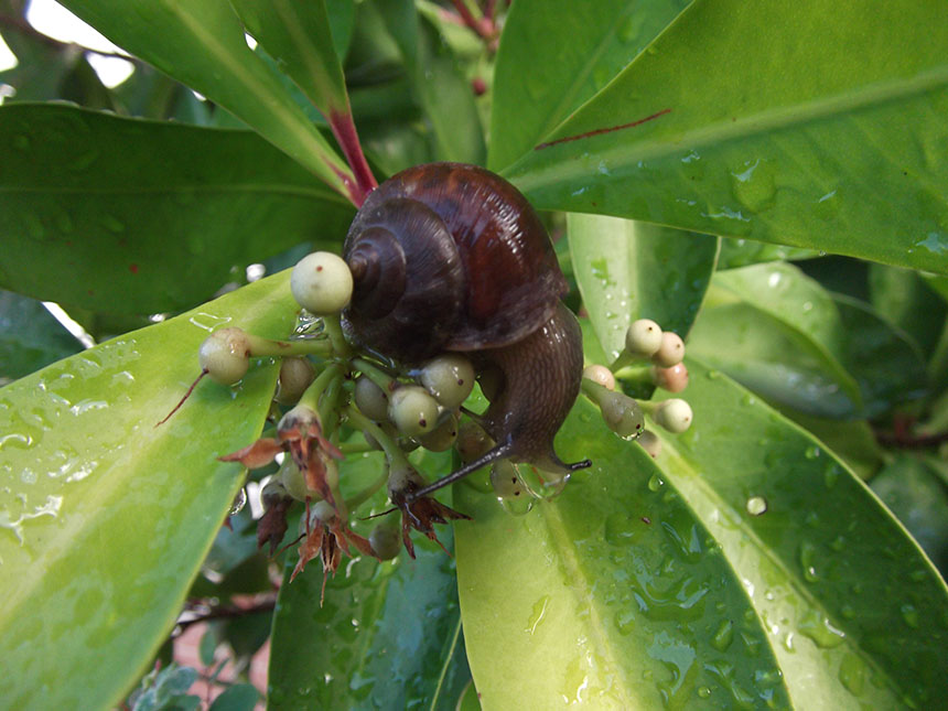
Input: Straight-line distance, the wet leaf at [638, 275] to the red stem at [353, 155]? In centimeters, please. Digits only.
Output: 4.1
Input: Please tell me the depth of the brown snail shell as seen from the camera. In centimeters, please. Digits only.
Output: 10.0
Input: How far into the scene is the wet leaf at [638, 275], counting from the camera? In centimeters, please. Digits only.
Output: 13.2
Input: Would you say the green plant stem at [378, 437] or the red stem at [353, 155] is farther from the camera?
Output: red stem
Input: what depth is the surface at [441, 332] at
In centimeters, please. Digits only.
Output: 10.0
Input: What's the distance to the surface at [852, 168] from the camera position? In centimeters, please. Digits only.
Output: 10.0
